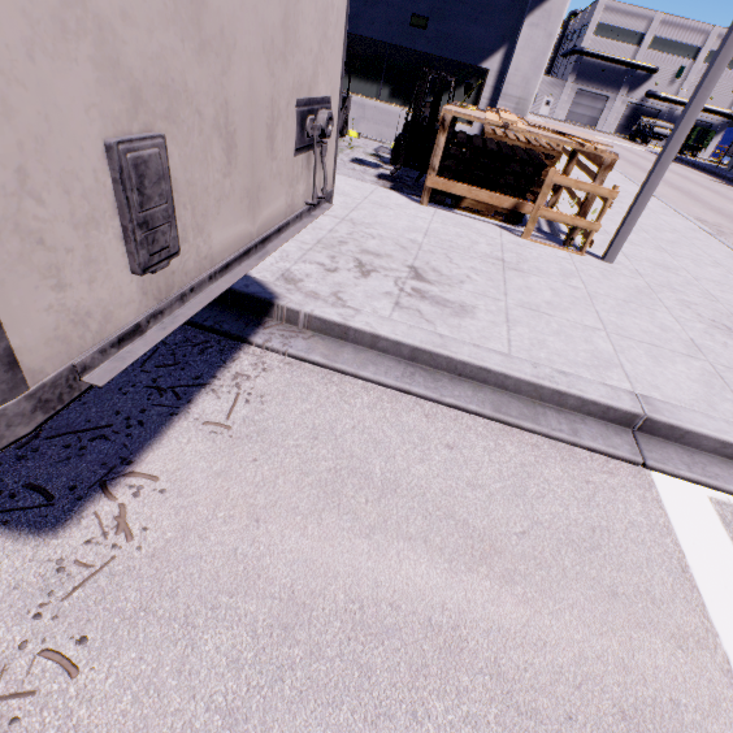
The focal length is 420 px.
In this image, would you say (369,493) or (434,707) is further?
(369,493)

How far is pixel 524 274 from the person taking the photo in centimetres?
595

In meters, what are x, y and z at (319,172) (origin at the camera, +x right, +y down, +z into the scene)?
(-0.29, -1.19, 2.54)

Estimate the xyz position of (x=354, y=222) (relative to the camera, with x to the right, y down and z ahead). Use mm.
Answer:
(-179, -2171, 6251)

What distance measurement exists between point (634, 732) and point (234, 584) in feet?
6.91

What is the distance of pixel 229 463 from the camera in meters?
2.80

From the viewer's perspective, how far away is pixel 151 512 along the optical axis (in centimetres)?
244

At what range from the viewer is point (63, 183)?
95 centimetres

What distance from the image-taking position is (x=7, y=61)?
2.57 ft

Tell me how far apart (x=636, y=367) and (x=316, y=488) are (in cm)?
371

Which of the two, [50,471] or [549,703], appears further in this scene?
[50,471]

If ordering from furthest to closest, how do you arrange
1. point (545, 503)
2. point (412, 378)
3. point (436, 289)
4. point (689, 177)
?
point (689, 177), point (436, 289), point (412, 378), point (545, 503)

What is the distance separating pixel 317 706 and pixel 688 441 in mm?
3765

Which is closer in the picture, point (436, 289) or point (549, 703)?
point (549, 703)

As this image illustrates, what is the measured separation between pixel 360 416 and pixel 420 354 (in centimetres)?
94

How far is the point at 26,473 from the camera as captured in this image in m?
2.48

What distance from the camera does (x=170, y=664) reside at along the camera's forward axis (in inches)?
75.1

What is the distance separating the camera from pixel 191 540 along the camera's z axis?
7.73ft

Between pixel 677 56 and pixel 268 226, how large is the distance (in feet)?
277

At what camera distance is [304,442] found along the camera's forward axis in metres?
3.06

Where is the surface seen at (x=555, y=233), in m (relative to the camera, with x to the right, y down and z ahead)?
(3.93, -2.77, 8.48)

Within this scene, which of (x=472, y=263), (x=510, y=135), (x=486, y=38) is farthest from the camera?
(x=486, y=38)

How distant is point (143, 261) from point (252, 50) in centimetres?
94
